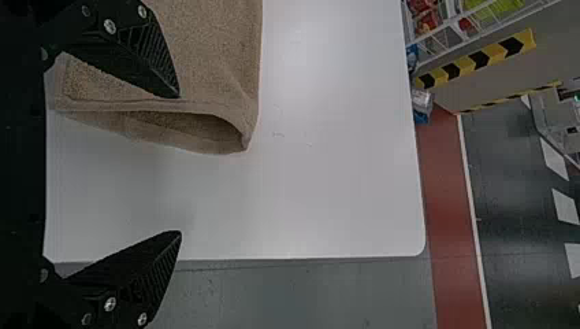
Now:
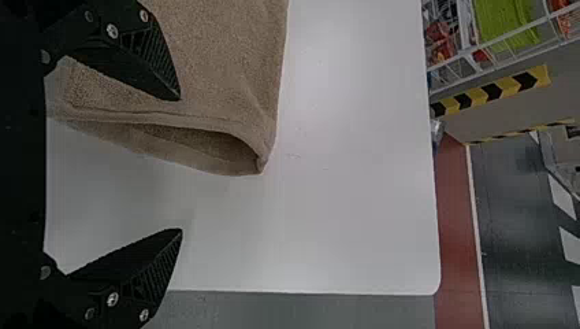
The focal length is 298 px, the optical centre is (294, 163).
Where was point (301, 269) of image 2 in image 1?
[290, 234]
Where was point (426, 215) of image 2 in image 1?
[408, 182]
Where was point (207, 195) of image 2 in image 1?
[199, 173]
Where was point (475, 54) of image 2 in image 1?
[460, 22]
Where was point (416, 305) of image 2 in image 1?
[414, 271]
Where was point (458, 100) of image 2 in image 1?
[446, 70]
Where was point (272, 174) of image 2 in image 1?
[257, 151]
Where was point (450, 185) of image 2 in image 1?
[443, 155]
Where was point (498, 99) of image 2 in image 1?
[486, 66]
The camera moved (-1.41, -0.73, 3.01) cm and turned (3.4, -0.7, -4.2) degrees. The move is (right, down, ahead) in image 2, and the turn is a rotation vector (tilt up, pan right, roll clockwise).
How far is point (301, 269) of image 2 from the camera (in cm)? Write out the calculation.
Match in image 1: (290, 234)
Lens distortion: small
Without the rotation = (290, 234) rotated by (-3.4, 0.7, 4.2) degrees = (288, 253)
Shift in y = 253 − 269 = -16 px
Pixels from centre = 253 − 163 = 90 px
Depth = (focal length × move down − pixels from centre × move ahead) ÷ shift = (298 × (-0.73) − 90 × 3.01) ÷ (-16) = (-217.54 − 270.9) ÷ (-16) = -488.44 ÷ (-16) = 30.5 cm
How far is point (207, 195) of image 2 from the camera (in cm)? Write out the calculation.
Match in image 1: (199, 173)
Lens distortion: small
Without the rotation = (199, 173) rotated by (-3.4, 0.7, 4.2) degrees = (202, 184)
Shift in y = 184 − 195 = -11 px
Pixels from centre = 184 − 163 = 21 px
Depth = (focal length × move down − pixels from centre × move ahead) ÷ shift = (298 × (-0.73) − 21 × 3.01) ÷ (-11) = (-217.54 − 63.21) ÷ (-11) = -280.75 ÷ (-11) = 25.5 cm
